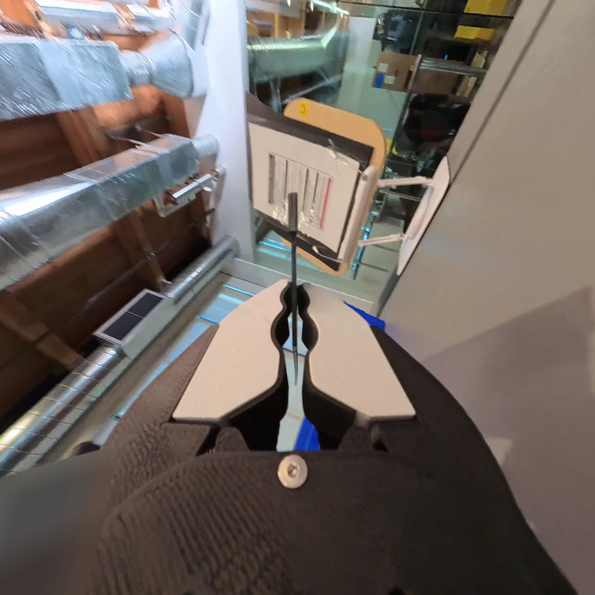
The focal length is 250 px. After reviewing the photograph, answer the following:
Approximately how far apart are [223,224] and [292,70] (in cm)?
279.0

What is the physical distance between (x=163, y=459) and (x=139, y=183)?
262.9cm

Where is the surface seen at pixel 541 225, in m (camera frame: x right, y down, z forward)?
(0.164, -0.048, 0.168)

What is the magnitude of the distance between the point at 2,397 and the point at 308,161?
338.9cm

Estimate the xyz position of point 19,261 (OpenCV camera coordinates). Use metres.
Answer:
(-1.667, -0.219, 1.500)

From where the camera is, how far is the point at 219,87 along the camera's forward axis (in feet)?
8.309

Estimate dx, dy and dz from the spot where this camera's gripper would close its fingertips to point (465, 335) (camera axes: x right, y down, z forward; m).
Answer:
(0.146, 0.039, 0.071)

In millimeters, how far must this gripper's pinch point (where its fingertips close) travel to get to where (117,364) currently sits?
2967

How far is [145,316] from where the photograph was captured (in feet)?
8.476

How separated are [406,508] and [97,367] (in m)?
2.988

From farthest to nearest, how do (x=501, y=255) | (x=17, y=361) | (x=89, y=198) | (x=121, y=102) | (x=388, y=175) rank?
1. (x=388, y=175)
2. (x=121, y=102)
3. (x=17, y=361)
4. (x=89, y=198)
5. (x=501, y=255)

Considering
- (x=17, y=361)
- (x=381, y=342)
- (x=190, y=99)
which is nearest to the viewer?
(x=381, y=342)

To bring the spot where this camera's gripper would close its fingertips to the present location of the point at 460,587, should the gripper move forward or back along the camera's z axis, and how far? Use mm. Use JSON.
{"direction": "back", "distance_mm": 108}

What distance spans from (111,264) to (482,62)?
5505 mm

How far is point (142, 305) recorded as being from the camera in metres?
2.673

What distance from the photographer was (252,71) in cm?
316.1

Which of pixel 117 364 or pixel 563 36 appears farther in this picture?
pixel 117 364

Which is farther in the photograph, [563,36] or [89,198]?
[89,198]

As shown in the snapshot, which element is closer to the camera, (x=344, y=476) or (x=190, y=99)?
(x=344, y=476)

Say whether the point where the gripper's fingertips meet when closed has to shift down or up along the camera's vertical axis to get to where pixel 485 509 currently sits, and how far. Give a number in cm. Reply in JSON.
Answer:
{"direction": "down", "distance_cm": 4.8}

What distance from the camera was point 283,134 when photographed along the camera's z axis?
0.518 m

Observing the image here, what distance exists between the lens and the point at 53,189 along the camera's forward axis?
1.625m

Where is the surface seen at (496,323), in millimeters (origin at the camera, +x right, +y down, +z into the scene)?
(143, 19, 179)

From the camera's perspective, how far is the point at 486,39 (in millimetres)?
3281

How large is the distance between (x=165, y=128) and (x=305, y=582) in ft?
12.771

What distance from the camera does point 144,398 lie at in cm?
6.9

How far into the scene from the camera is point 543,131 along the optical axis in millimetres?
203
